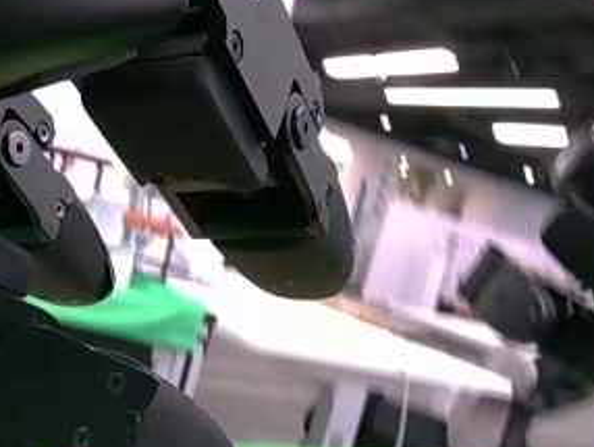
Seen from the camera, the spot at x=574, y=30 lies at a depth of 6.2 meters.
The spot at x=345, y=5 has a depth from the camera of 6.2 meters.
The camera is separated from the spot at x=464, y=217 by 6.4 meters.
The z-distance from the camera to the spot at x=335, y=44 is 6.2 meters.
